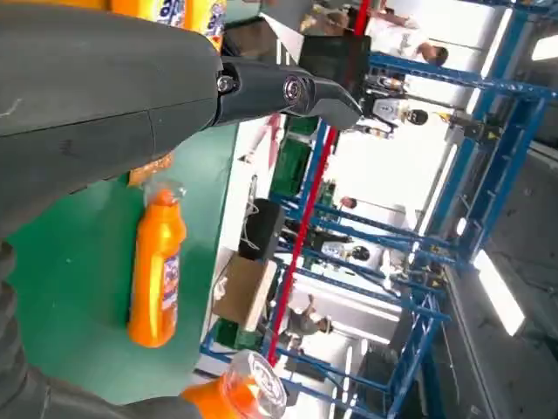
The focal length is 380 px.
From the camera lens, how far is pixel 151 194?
54.3 centimetres

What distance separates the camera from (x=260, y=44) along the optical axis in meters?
0.71

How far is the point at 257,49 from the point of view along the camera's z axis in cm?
69.6

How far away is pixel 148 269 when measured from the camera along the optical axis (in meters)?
0.55

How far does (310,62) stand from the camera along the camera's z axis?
1809 millimetres
